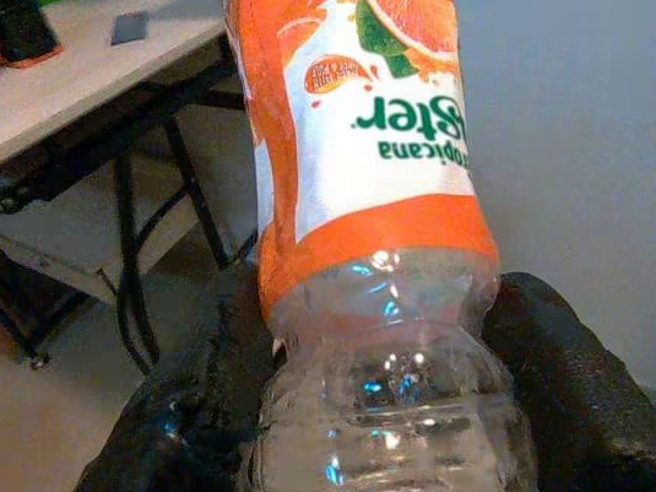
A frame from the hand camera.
Estimate the camera's range to the bottle near <361, 142>. Roughly is fine. Tell me briefly. It's about 8cm away.
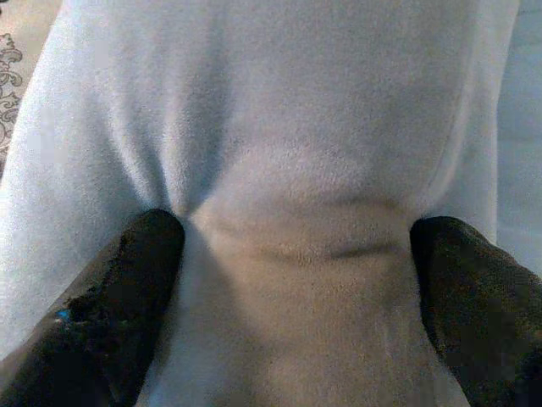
Estimate the camera's range to the spot at pixel <170, 192>. Roughly is fine. Tell me briefly. It's about 9cm away.
